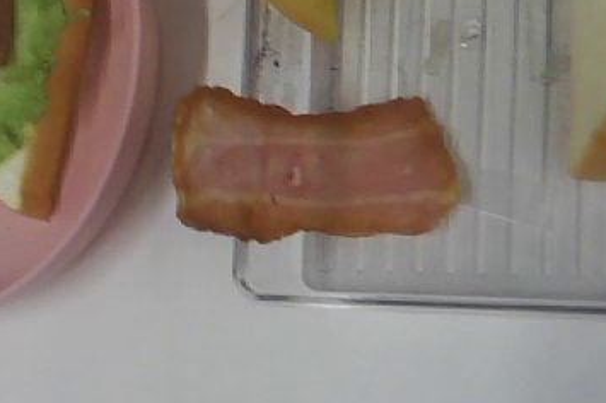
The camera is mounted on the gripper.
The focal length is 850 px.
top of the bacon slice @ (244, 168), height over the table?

8.4 centimetres

